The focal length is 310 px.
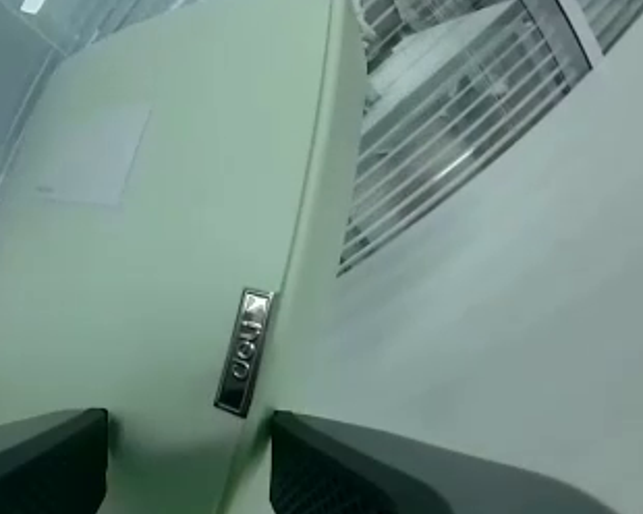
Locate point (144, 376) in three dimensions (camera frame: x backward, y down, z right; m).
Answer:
(-0.082, 0.038, -0.052)

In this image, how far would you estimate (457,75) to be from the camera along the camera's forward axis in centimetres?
37.5

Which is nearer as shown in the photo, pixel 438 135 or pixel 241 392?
pixel 241 392

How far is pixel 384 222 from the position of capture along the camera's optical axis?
432 millimetres

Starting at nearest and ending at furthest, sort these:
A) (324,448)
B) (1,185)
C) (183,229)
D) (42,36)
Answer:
(324,448), (183,229), (42,36), (1,185)

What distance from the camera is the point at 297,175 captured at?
0.088m

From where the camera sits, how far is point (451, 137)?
1.336 feet

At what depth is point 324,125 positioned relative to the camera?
0.302 ft

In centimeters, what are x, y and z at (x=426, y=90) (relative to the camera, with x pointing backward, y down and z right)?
(-37.8, -19.7, 13.8)

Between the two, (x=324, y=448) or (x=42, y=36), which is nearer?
(x=324, y=448)

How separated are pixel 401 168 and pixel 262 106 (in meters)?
0.345

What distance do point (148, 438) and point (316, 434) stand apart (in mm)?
52

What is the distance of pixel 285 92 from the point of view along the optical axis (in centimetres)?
9.6

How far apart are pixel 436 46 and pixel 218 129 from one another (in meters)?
0.378

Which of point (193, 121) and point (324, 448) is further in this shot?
point (193, 121)

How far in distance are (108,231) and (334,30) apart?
0.354 feet

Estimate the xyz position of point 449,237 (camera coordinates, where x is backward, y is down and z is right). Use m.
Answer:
(-0.362, -0.021, 0.141)

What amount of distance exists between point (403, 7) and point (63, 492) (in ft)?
1.578

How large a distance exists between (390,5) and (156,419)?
444 mm

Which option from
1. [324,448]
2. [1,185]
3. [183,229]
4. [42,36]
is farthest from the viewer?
[1,185]

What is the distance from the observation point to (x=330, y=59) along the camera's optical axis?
3.83 inches

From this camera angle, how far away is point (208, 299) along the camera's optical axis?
0.084 m

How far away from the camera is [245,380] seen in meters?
0.077
